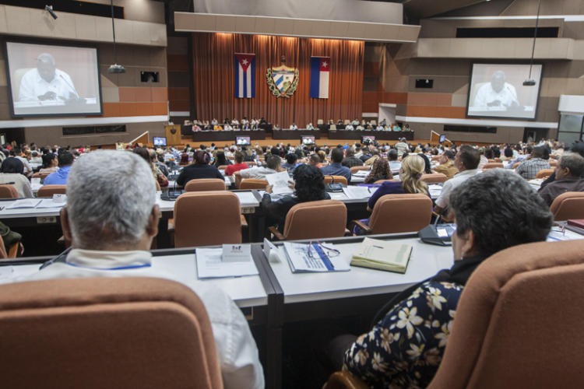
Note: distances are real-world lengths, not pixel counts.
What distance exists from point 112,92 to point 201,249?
14.6m

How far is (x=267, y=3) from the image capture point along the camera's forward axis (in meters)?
15.4

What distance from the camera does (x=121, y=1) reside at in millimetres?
14508

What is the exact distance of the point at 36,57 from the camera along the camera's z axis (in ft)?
42.6

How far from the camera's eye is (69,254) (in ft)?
3.32

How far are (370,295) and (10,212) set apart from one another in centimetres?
300

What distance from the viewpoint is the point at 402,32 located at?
54.4 ft

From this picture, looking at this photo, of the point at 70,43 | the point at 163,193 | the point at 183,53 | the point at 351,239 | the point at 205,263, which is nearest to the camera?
the point at 205,263

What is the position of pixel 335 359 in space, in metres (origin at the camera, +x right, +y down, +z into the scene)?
(0.17, 0.65, 1.66)

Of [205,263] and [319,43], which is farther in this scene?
[319,43]

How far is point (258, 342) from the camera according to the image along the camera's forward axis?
2373mm

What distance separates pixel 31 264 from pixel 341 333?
154 cm

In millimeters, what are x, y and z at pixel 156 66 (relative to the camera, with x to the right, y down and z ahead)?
(-5137, -4843, 15875)

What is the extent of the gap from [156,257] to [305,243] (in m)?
0.81

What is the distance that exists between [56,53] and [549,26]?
18.0m

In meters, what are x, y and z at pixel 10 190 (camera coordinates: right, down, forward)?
(-2.71, -0.03, 4.05)

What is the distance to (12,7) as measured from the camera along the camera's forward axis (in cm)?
1174

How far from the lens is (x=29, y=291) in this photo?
73cm

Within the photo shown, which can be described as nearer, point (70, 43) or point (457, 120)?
point (70, 43)

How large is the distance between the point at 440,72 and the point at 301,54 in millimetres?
6132

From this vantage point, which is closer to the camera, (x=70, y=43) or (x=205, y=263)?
(x=205, y=263)

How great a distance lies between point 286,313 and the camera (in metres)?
1.79

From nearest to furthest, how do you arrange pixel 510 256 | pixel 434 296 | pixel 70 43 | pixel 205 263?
pixel 510 256
pixel 434 296
pixel 205 263
pixel 70 43
